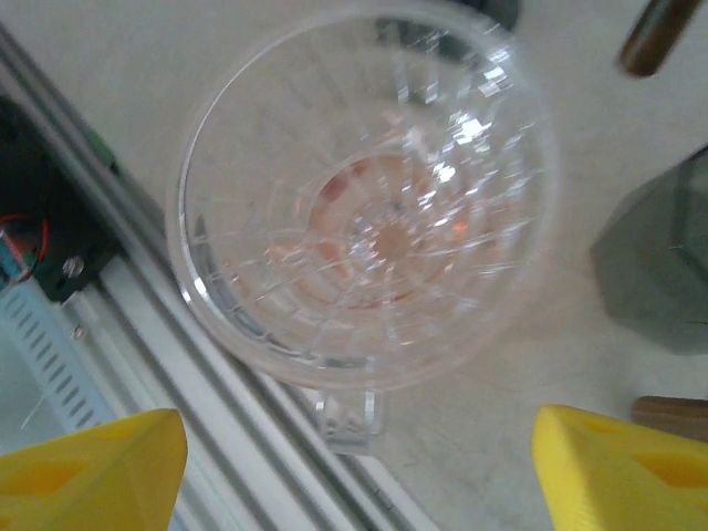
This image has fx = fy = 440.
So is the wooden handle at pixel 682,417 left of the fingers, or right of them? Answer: Right
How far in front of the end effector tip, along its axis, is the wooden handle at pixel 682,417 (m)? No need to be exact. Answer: Approximately 0.06 m
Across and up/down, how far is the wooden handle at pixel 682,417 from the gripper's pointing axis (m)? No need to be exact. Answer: 0.13 m right and 0.06 m down
